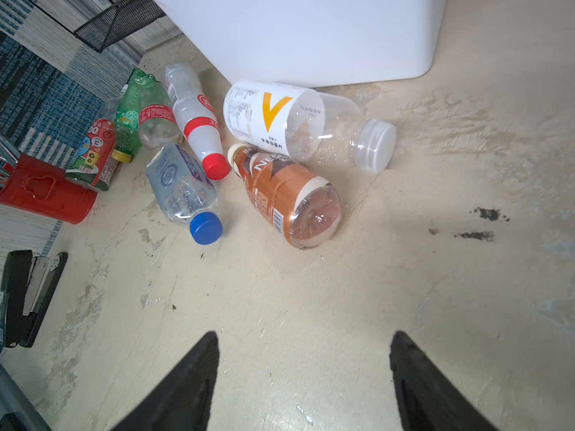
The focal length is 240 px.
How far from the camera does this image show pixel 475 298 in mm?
159

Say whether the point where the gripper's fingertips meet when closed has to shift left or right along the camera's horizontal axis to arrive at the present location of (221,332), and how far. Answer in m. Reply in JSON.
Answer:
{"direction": "left", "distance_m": 0.075}

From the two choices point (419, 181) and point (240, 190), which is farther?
point (240, 190)

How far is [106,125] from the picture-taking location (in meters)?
0.486

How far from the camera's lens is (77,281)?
17.58 inches

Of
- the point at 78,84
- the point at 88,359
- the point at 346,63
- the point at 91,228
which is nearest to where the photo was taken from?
the point at 346,63

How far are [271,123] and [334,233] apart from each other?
11.8 cm

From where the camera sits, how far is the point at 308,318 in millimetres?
215

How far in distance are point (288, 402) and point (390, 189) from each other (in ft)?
0.623

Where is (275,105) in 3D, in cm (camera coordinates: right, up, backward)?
(-1.1, 9.8, -23.2)

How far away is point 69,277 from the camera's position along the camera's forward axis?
1.526 ft

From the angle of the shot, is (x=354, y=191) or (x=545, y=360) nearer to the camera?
(x=545, y=360)

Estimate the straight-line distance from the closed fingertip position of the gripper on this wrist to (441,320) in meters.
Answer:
0.125

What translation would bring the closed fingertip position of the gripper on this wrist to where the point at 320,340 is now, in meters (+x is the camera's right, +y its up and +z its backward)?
(0.021, -0.048, -0.108)

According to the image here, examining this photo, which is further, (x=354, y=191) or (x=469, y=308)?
(x=354, y=191)

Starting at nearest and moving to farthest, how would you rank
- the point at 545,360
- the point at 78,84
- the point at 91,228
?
the point at 545,360
the point at 91,228
the point at 78,84

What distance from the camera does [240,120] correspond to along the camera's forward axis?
26.9 cm

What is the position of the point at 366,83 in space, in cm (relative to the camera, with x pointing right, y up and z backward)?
(8.9, 13.9, -26.6)

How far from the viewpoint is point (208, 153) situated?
32.6 cm

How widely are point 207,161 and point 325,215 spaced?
0.188 m

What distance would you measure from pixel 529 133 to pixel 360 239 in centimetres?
14.9

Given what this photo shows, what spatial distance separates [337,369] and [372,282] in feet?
0.229

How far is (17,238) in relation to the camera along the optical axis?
550 mm

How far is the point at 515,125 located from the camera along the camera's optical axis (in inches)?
7.02

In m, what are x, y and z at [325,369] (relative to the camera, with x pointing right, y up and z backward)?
(0.031, -0.116, -0.194)

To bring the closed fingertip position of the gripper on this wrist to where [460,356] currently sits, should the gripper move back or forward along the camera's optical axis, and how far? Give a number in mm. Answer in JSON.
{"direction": "forward", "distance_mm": 58}

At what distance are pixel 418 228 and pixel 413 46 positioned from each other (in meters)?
0.150
